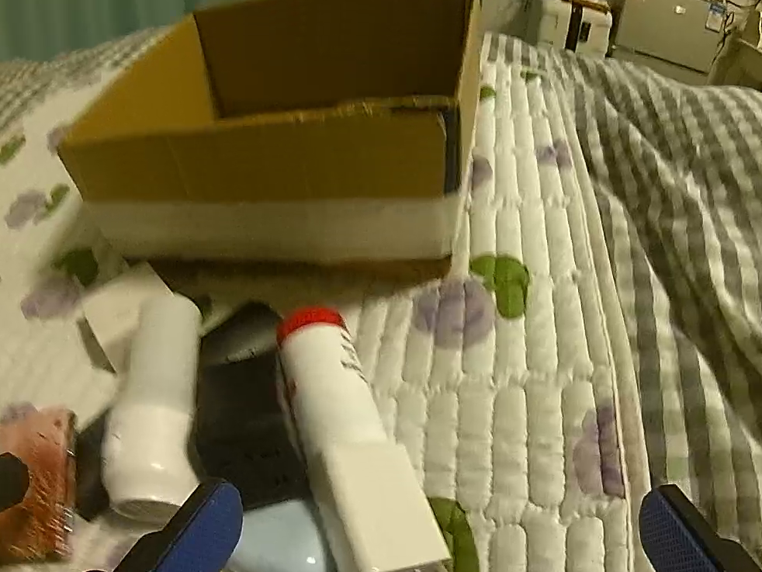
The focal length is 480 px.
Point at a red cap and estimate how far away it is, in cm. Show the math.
Pixel: (311, 316)
Endpoints: (277, 330), (339, 314)
Span in pixels = sqrt((339 - 277)^2 + (330 - 314)^2) = 64 px
Actual span ≈ 3.1 cm
Depth = focal length * actual span / span in pixels = 480 * 3.1 / 64 = 23.2 cm
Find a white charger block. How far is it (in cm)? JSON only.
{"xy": [380, 522], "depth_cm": 15.7}
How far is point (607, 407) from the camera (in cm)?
18.9
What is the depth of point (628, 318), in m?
0.217
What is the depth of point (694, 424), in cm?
17.2
